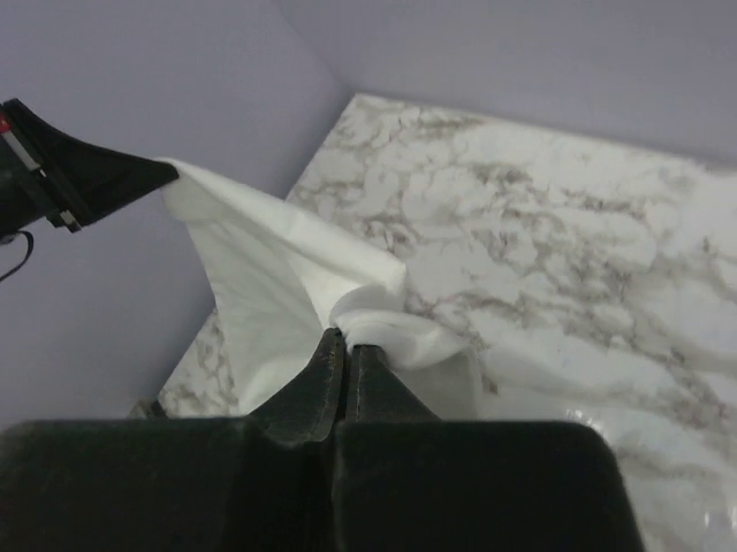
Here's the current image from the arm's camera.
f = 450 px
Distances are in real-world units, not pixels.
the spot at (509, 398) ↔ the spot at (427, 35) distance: 18.2 in
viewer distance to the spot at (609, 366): 17.9 in
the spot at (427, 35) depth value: 22.9 in
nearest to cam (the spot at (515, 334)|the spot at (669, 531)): the spot at (669, 531)
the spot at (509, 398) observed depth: 19.6 in
